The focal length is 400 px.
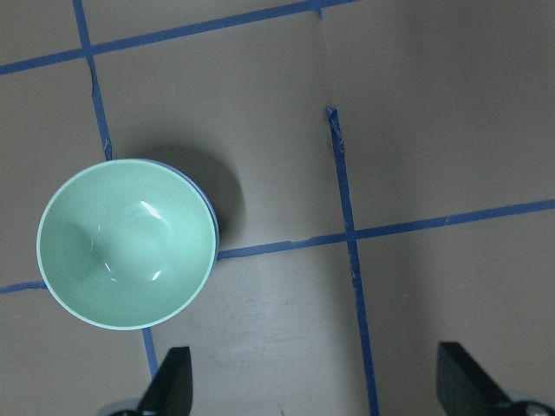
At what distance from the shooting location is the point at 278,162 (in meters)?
0.42

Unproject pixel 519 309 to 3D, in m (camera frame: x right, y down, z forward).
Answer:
(0.255, 0.107, 0.428)

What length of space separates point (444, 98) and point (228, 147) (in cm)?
22.5

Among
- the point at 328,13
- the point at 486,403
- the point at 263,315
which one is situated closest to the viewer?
the point at 486,403

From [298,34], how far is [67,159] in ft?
0.91

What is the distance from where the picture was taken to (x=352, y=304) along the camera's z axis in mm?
436

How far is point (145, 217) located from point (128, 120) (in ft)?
0.34

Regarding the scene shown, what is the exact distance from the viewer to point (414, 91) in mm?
406

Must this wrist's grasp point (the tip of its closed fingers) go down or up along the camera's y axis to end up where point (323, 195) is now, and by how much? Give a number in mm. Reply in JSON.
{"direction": "up", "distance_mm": 72}

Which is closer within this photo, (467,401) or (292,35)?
(467,401)

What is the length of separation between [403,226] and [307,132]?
141 millimetres

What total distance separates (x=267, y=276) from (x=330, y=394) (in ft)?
0.50

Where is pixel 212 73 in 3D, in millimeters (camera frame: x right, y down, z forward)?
(-70, -140, 413)

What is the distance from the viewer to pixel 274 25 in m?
0.41

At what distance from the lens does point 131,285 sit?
414mm

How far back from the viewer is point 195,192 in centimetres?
36.0

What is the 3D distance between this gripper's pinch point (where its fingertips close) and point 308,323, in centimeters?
29.0

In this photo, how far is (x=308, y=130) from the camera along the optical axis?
415 mm

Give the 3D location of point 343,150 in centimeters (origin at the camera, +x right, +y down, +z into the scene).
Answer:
(6.6, -6.1, 41.6)

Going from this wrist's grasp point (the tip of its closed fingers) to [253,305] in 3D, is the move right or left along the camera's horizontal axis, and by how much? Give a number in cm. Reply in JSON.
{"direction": "left", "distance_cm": 4.1}

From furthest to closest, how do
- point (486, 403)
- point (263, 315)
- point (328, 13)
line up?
1. point (263, 315)
2. point (328, 13)
3. point (486, 403)

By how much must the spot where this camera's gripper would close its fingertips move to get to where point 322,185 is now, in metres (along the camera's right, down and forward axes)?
(0.032, -0.083, 0.262)

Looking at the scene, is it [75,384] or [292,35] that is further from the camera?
[75,384]

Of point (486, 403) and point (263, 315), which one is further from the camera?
point (263, 315)

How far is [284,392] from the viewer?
452 mm

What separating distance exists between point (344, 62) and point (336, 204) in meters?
0.14

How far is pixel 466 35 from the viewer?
397 mm
